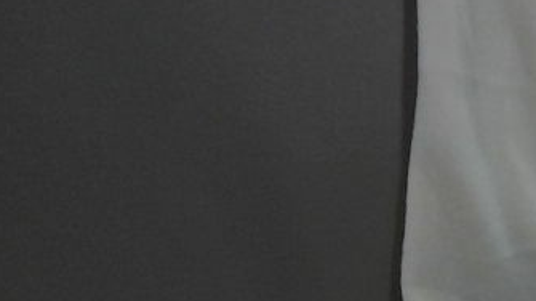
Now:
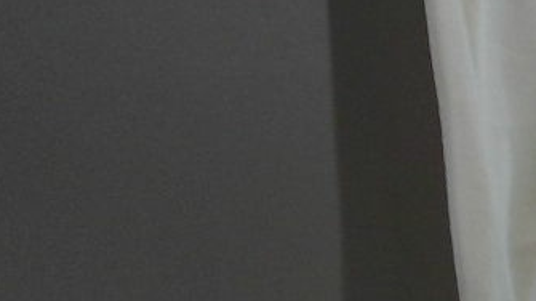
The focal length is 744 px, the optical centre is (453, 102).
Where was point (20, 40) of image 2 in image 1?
[77, 22]
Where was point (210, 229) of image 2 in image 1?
[287, 239]
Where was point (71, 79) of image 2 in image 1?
[134, 66]
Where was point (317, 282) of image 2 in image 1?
out of view
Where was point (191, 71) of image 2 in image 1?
[267, 58]
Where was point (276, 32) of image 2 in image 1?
[362, 15]
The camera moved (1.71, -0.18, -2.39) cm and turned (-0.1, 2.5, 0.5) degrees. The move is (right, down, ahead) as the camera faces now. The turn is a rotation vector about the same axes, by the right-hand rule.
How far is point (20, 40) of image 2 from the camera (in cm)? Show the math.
Match in image 1: (77, 22)
Lens distortion: small
Without the rotation = (77, 22) rotated by (0.1, -2.5, -0.5) degrees = (35, 22)
Parallax in y = 22 - 40 = -18 px
Pixels from centre = 22 - 102 = -80 px
Depth = (focal length × move down - pixels from centre × move ahead) / parallax = (744 × (-0.18) - (-80) × (-2.39)) / (-18) = (-133.92 - 191.2) / (-18) = -325.12 / (-18) = 18.1 cm
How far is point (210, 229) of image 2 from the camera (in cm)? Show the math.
Match in image 1: (287, 239)
Lens distortion: small
Without the rotation = (287, 239) rotated by (0.1, -2.5, -0.5) degrees = (254, 241)
Parallax in x = 254 - 210 = 44 px
Pixels from centre = 254 - 453 = -199 px
Depth = (focal length × move right - pixels from centre × move ahead) / parallax = (744 × 1.71 - (-199) × (-2.39)) / 44 = (1272.24 - 475.61) / 44 = 796.63 / 44 = 18.1 cm
